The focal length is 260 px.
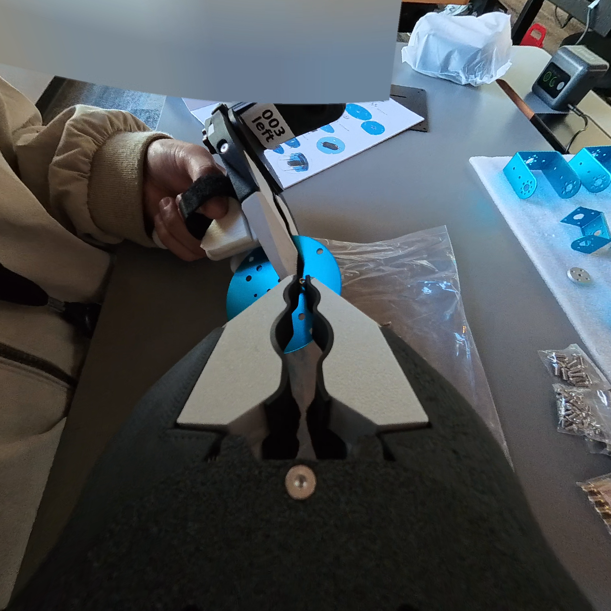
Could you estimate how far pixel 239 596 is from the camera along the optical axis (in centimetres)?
3.7

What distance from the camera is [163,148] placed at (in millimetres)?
200

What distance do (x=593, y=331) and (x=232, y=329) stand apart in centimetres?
32.9

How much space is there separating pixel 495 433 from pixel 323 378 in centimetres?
19.9

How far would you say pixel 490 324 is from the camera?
24.2cm

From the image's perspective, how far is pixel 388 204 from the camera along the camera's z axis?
1.020 ft

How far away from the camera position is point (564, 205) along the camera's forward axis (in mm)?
317

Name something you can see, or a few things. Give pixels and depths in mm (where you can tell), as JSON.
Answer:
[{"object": "white foam sheet", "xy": [516, 231], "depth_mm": 297}, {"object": "tiny brass-coloured screw", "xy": [301, 281]}, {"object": "clear plastic bag", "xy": [413, 281]}, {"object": "grey table", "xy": [413, 198], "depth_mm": 318}]

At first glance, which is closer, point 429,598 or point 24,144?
point 429,598

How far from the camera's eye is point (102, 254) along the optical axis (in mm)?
250

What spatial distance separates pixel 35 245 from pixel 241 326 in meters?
0.218

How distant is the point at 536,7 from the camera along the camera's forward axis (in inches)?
58.86

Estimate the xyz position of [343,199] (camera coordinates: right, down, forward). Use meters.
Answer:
(0.047, -0.128, 0.311)

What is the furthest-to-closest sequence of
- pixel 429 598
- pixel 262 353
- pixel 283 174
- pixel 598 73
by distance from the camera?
pixel 598 73
pixel 283 174
pixel 262 353
pixel 429 598

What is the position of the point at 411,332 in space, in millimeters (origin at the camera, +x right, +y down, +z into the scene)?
(97, 25, 234)

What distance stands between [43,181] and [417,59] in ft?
1.948

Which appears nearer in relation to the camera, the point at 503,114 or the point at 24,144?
the point at 24,144

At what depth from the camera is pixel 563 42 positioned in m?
1.397
